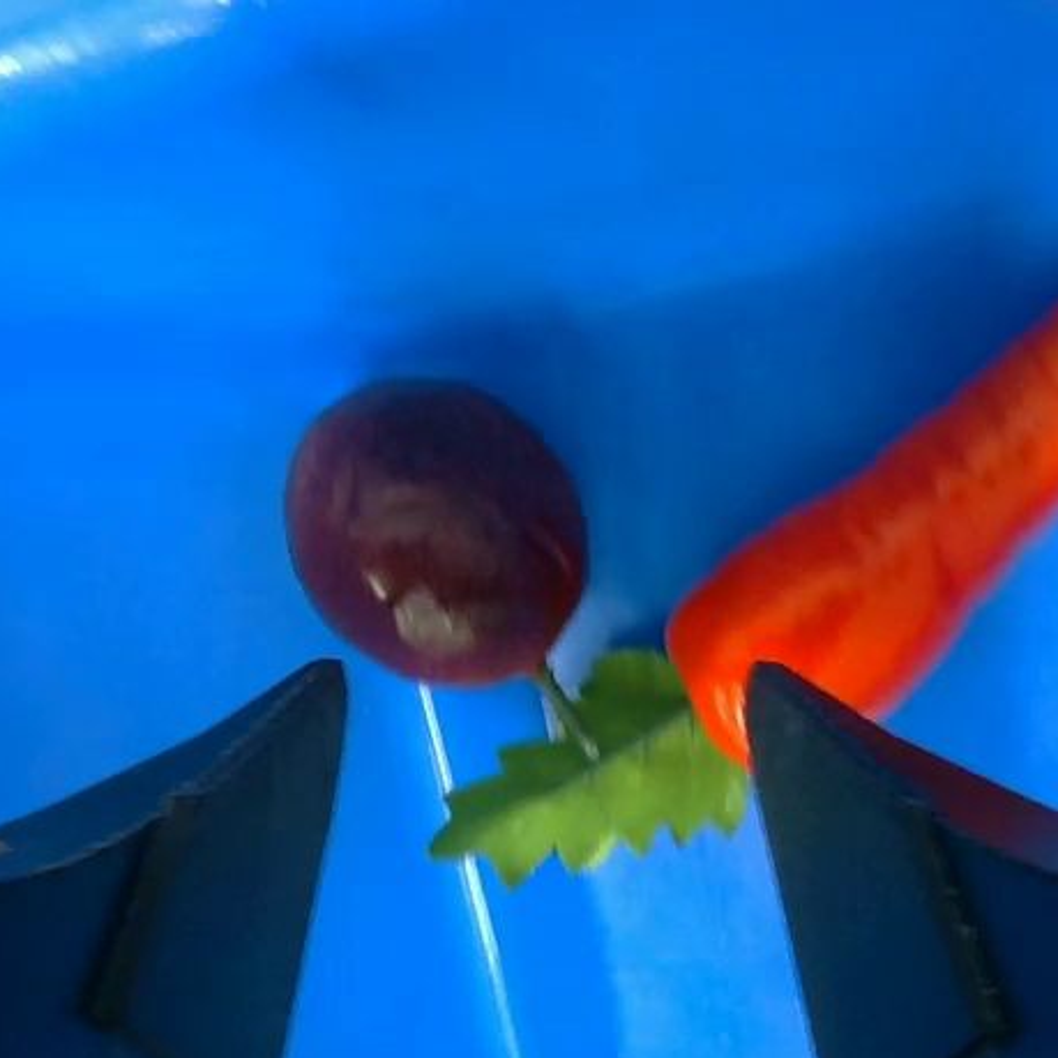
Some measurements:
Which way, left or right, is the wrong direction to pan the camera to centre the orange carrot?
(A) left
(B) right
(A)
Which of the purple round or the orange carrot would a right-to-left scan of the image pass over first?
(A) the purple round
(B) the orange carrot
(B)
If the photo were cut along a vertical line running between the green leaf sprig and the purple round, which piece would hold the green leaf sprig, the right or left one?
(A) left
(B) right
(B)
